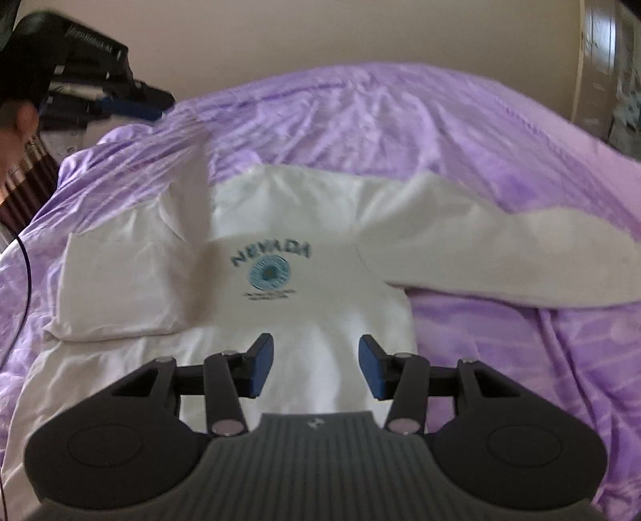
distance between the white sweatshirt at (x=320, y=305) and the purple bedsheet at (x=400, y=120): 0.45m
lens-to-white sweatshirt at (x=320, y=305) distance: 0.31m
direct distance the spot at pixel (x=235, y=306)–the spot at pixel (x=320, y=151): 0.32m
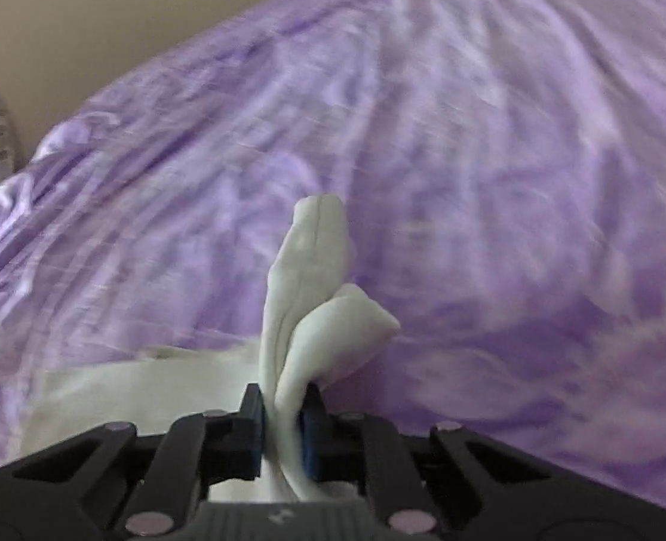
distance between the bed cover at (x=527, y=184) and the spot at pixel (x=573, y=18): 0.33m
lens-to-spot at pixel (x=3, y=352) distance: 0.51m
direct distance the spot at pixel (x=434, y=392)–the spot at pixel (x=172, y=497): 0.23m
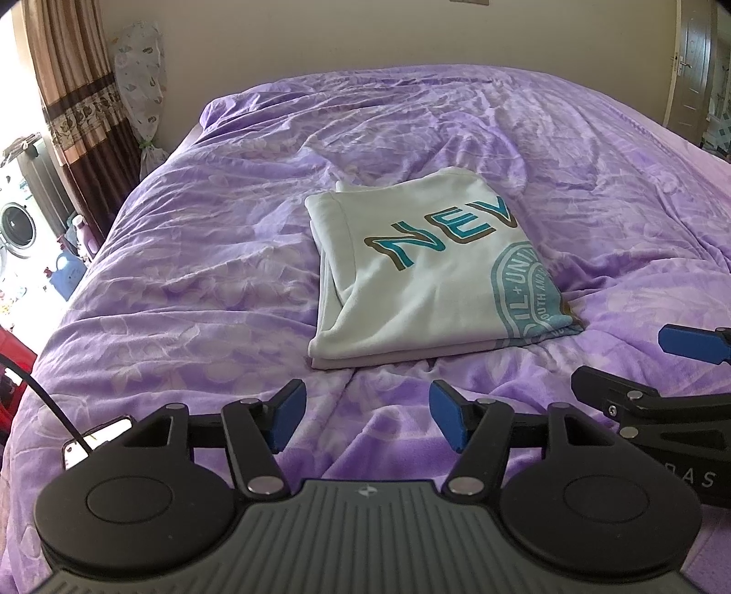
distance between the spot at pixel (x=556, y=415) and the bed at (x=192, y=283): 0.38m
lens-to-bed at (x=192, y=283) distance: 0.36m
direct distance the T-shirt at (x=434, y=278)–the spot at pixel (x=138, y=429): 0.31m
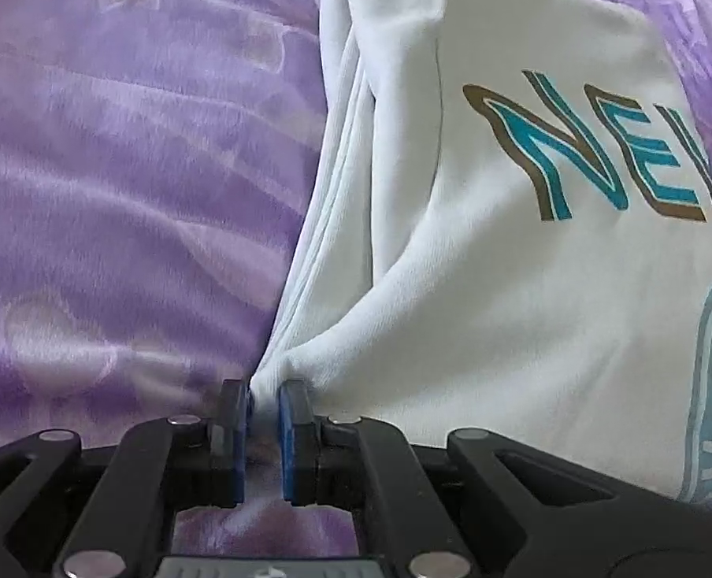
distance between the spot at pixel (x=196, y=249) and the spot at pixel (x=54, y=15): 0.13m
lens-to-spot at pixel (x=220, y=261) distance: 0.17m
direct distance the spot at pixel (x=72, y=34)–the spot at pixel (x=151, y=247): 0.11m
